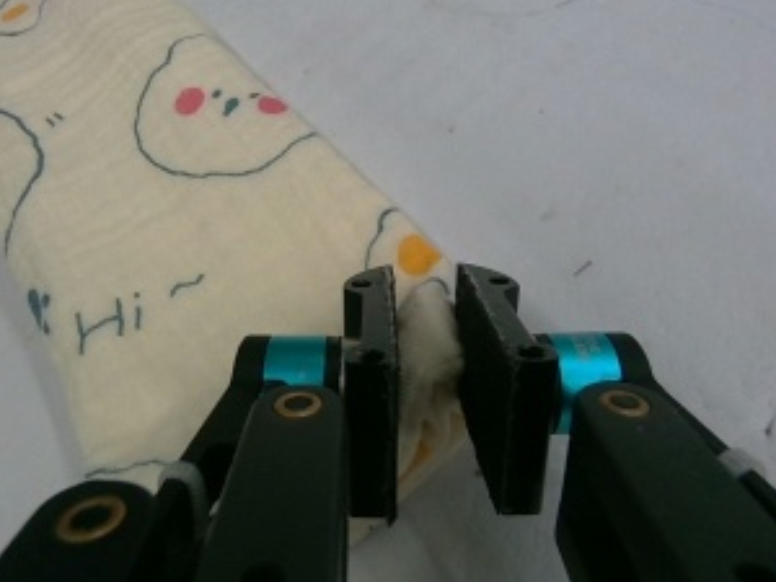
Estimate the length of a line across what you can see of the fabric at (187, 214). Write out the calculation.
True size: about 7.5 cm
Edge pixels: (24, 289), (333, 149)
Size in the image = sqrt((333 - 24)^2 + (289 - 149)^2) = 339 px
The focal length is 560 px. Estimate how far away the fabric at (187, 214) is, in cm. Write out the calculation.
Distance = focal length * true size / size in the image = 560 * 7.5 / 339 = 12.4 cm
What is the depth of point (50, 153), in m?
0.149
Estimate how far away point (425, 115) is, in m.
0.144
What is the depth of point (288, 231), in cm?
11.4
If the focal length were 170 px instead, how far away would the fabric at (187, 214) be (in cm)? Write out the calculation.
Distance = focal length * true size / size in the image = 170 * 7.5 / 339 = 3.8 cm
